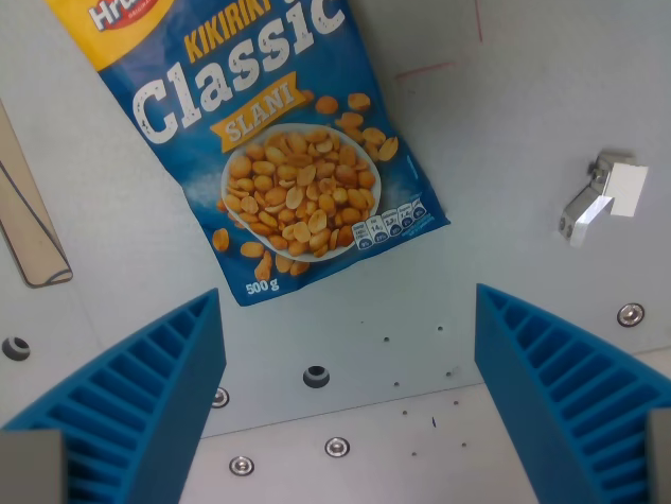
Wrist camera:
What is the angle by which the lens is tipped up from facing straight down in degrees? 23 degrees
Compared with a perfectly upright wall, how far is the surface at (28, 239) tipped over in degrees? 88 degrees
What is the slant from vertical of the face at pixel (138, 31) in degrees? 88 degrees
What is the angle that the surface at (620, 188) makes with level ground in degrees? 3 degrees
